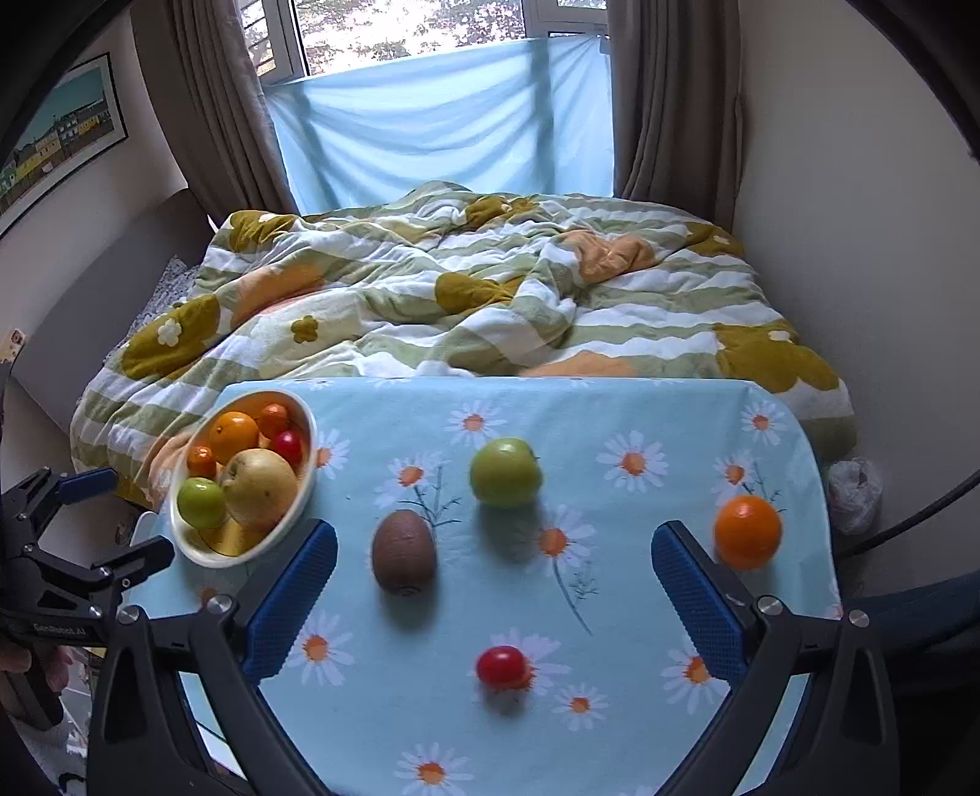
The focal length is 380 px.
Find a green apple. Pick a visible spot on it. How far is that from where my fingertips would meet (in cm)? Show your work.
Where the fingertips would meet: at (494, 522), depth: about 12.9 cm
Green apple: at (506, 473), depth: about 26.5 cm
Ahead = object depth - fingertip depth = 26.5 - 12.9 = 13.6 cm
Right of the fingertips: about 1.0 cm
Down from the fingertips: about 0.2 cm
Straight-line distance = sqrt(ahead^2 + right^2 + down^2) = sqrt(13.6^2 + 1.0^2 + 0.2^2) = 13.6 cm
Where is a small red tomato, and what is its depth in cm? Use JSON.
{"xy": [503, 666], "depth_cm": 20.1}
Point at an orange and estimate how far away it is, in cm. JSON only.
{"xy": [747, 531], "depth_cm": 21.6}
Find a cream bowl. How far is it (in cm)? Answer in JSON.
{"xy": [304, 484], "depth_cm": 28.4}
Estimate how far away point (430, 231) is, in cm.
96.4
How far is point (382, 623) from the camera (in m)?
0.247
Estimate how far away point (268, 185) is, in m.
1.093
